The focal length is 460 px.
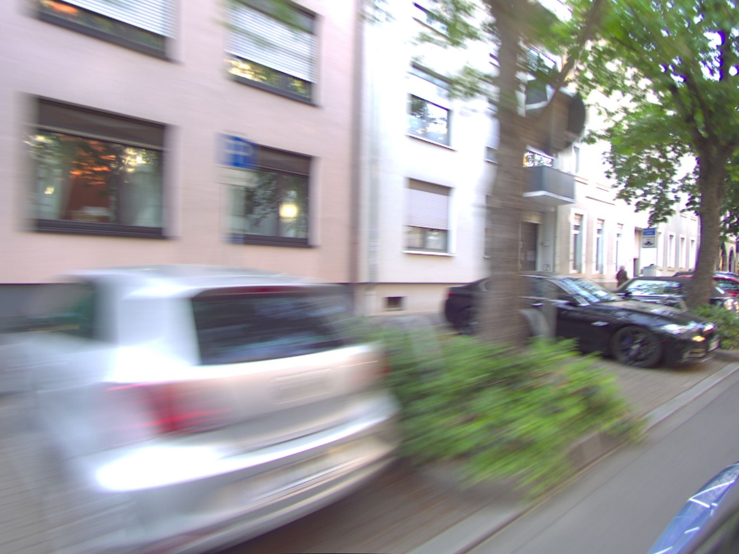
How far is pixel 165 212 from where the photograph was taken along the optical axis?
25.9 feet

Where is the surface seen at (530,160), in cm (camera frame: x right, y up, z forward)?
(141, 99, 414)

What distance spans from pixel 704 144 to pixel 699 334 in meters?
4.71

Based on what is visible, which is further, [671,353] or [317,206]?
[317,206]

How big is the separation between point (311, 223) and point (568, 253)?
13023mm

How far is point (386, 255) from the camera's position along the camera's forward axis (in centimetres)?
1166

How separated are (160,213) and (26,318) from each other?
5038mm

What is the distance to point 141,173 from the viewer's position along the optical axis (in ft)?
26.2

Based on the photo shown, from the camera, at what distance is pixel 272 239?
31.0 feet

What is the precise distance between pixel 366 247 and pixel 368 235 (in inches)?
12.2

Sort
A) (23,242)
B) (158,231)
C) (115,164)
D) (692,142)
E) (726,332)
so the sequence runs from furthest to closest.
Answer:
(692,142) → (726,332) → (158,231) → (115,164) → (23,242)

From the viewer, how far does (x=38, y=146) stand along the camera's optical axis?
6.93 metres

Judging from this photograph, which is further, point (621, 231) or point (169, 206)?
point (621, 231)

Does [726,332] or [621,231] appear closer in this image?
[726,332]

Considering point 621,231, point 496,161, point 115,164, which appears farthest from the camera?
point 621,231

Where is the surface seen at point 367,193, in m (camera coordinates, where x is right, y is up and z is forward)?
(-0.07, 1.94, 11.08)

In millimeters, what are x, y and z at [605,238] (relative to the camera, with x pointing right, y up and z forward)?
(10903, 1720, 22202)

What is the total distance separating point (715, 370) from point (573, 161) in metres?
13.4

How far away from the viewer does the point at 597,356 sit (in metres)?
8.14

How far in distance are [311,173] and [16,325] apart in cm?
744

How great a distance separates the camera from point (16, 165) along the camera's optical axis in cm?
621

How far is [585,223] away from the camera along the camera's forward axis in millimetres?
20462

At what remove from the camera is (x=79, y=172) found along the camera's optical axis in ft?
38.0
